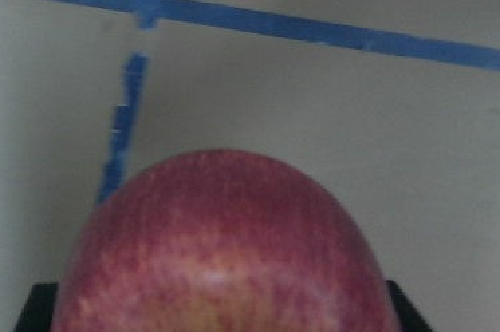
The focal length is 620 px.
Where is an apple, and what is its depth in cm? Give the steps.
Location: (223, 281)
Opposite edges: (65, 276), (382, 276)
Size in the image = 382 - 65 = 317 px
True size ≈ 7.6 cm
Depth = focal length * true size / size in the image = 620 * 7.6 / 317 = 14.9 cm
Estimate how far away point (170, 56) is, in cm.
27.8
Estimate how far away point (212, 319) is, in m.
0.136
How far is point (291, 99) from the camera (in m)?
0.286
